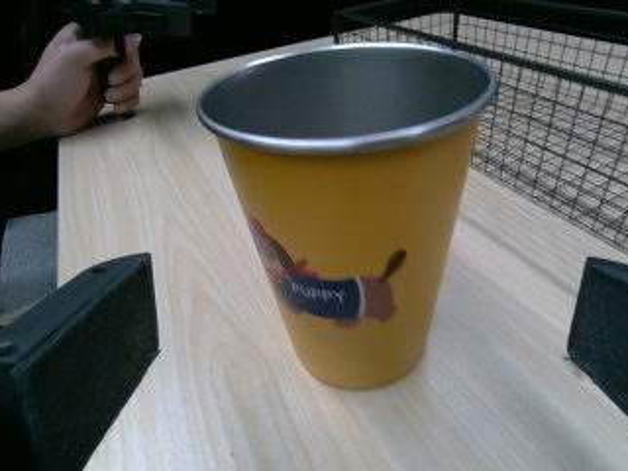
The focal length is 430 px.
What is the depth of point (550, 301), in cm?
19.5
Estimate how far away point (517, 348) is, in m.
0.177
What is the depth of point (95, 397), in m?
0.069
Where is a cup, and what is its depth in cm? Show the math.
Location: (342, 122)
Edges: (284, 323), (361, 44)
Size in the image = √((361 - 284)² + (323 - 44)²) = 289 px
Actual size ≈ 10.7 cm
Distance = focal length · actual size / size in the image = 430 · 10.7 / 289 = 15.9 cm
